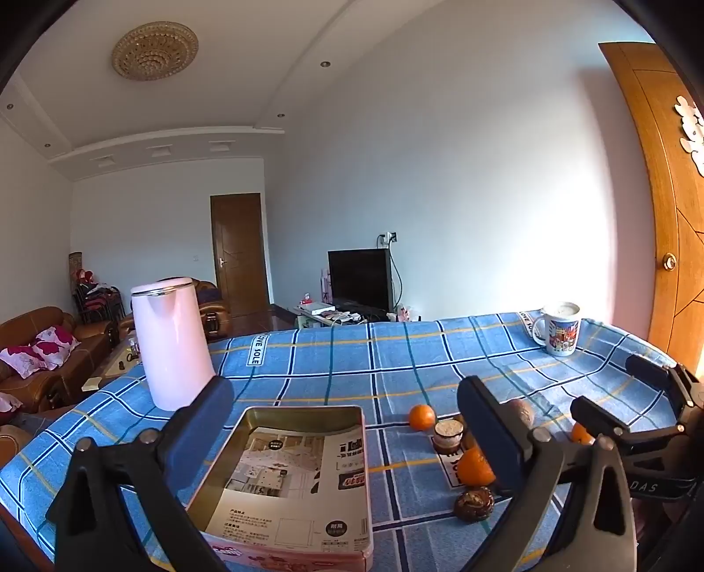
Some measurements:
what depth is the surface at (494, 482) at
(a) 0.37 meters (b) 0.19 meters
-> (b) 0.19 meters
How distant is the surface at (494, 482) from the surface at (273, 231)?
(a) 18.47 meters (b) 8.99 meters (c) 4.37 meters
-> (c) 4.37 meters
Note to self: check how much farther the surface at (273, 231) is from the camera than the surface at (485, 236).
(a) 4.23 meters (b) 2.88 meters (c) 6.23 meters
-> (b) 2.88 meters
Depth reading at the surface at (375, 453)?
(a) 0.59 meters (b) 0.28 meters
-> (b) 0.28 meters
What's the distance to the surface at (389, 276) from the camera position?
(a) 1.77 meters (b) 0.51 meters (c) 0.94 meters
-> (a) 1.77 meters
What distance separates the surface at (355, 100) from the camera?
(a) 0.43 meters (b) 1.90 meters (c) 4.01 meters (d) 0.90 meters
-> (b) 1.90 meters
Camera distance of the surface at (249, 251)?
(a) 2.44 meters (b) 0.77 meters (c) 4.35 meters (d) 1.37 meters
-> (c) 4.35 meters
